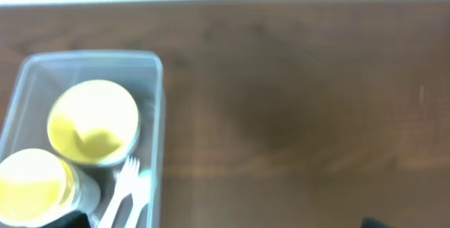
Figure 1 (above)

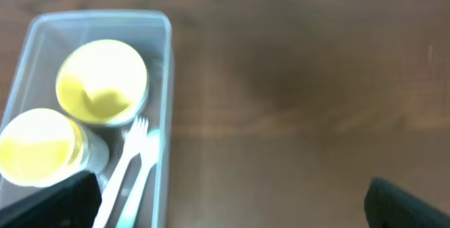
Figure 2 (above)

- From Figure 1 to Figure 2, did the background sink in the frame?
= no
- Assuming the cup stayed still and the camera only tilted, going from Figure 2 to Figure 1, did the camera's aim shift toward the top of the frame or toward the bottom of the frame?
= toward the top of the frame
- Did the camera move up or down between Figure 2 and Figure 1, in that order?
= up
